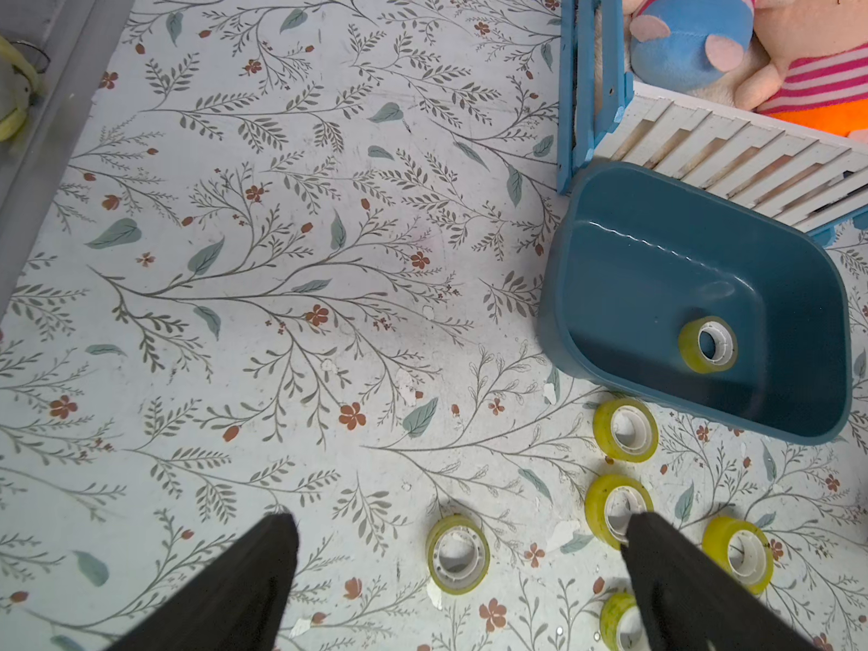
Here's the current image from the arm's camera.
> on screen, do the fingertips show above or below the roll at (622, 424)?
The fingertips appear below the roll at (622, 424) in the shot.
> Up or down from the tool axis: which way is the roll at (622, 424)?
The gripper should go down.
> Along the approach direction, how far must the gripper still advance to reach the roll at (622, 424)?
I'd say 0.174 meters.
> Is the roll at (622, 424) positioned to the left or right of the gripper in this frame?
Right, that's it.
